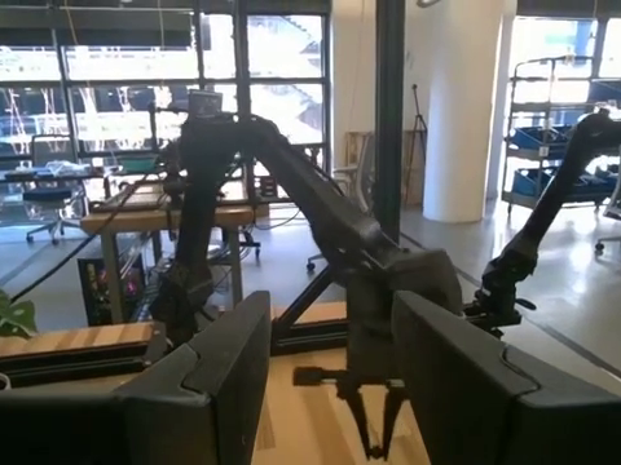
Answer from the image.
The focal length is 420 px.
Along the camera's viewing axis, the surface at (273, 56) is 420.4 centimetres out.
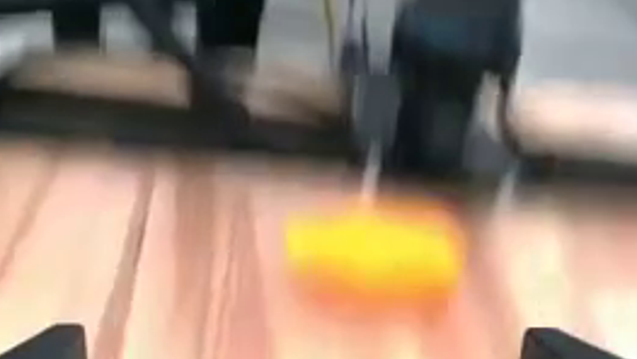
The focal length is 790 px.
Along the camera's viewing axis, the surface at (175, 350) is 45.1 centimetres out.
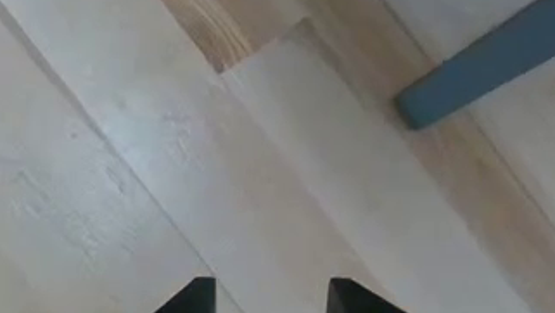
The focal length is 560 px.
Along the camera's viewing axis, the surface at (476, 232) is 21.2 centimetres out.
